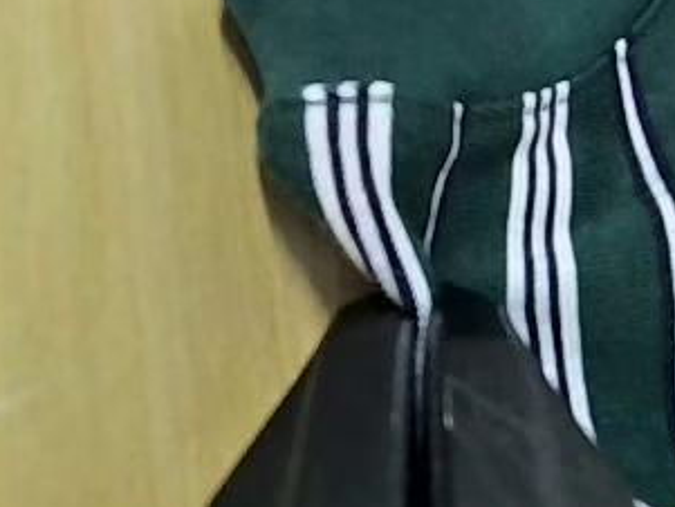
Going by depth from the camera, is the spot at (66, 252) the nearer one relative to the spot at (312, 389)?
No

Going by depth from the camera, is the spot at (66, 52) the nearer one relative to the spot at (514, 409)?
No

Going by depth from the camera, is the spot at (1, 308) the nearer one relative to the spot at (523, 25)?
Yes

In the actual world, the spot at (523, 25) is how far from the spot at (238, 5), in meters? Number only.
0.050

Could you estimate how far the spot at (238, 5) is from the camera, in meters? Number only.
0.106

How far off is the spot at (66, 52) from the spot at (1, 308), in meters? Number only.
0.039

